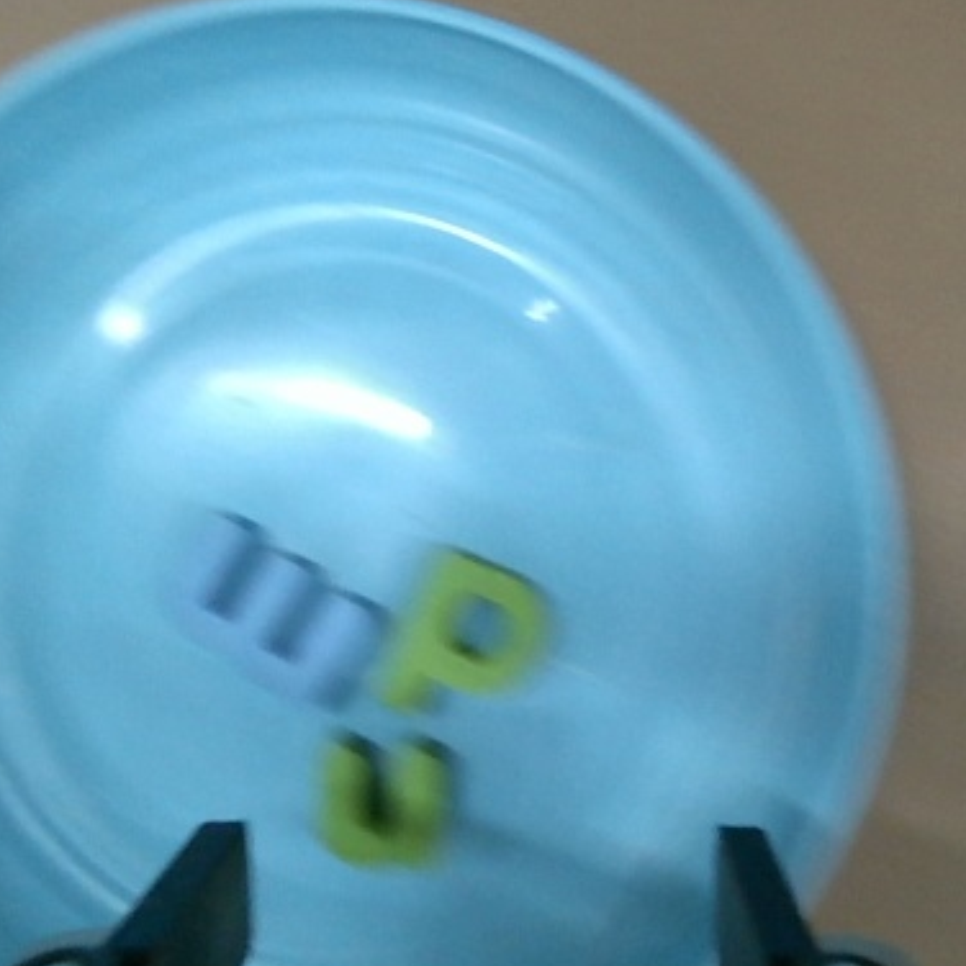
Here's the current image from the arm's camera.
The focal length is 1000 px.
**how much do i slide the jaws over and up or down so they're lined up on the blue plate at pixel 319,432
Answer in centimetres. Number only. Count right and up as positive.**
-3.2, 7.7

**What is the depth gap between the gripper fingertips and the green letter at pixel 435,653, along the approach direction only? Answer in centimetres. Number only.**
2.4

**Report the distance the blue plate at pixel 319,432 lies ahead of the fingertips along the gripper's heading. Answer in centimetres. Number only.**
3.0

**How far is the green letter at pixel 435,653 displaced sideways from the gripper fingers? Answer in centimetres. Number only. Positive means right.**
-1.0

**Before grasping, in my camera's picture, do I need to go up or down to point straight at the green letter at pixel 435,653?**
up

